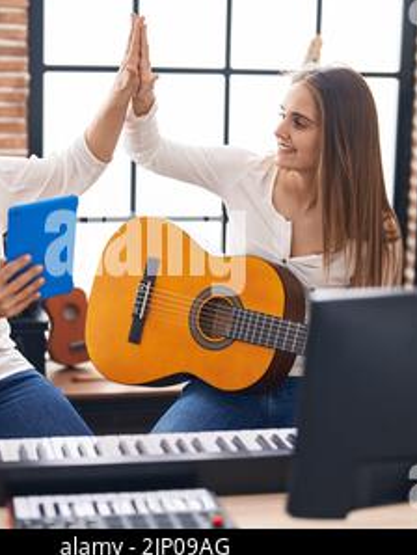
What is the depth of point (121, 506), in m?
1.53
